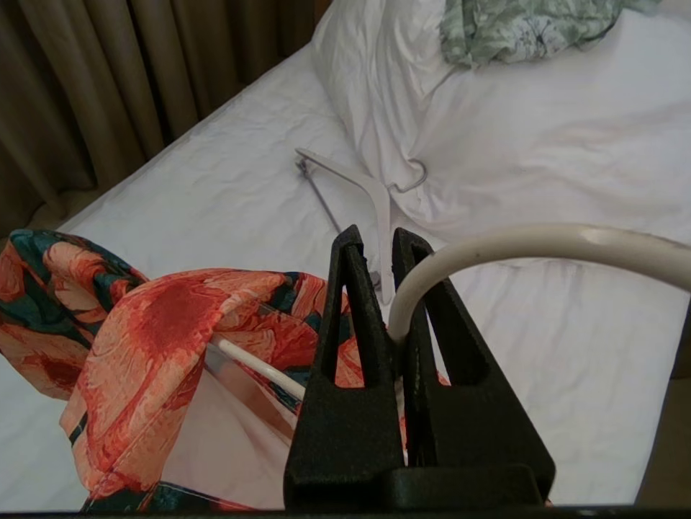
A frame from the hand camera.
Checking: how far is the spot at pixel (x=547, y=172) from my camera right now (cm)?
Looks like 87.5 centimetres.
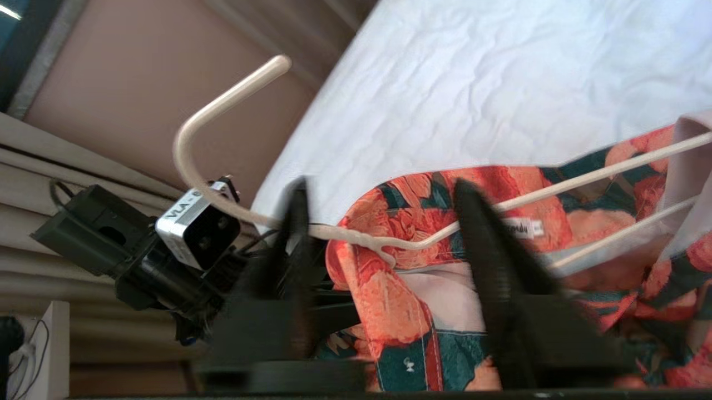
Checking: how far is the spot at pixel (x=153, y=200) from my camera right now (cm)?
Looks like 124.7 centimetres.
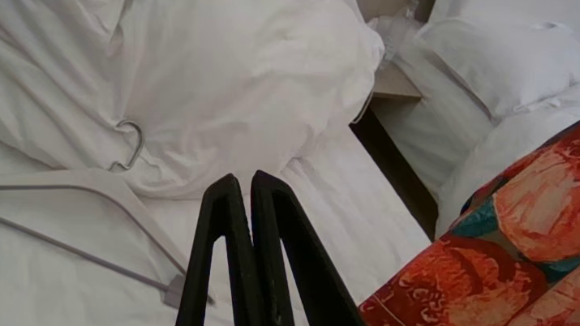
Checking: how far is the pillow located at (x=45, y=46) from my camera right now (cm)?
Looks like 75.4 centimetres.
